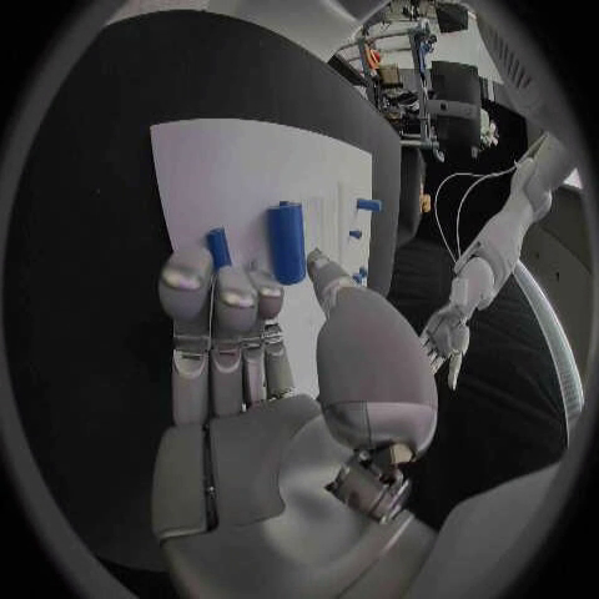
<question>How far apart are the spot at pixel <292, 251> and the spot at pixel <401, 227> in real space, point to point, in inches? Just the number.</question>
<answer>57.7</answer>
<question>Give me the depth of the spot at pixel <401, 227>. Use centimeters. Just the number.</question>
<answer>120.7</answer>
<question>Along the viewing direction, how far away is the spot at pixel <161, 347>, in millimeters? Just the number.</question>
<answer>106</answer>
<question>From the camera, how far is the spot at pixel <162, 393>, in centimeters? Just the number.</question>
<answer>11.0</answer>
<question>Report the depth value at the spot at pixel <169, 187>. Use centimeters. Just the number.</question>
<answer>8.4</answer>
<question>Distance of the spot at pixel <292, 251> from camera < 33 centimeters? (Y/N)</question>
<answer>Y.</answer>
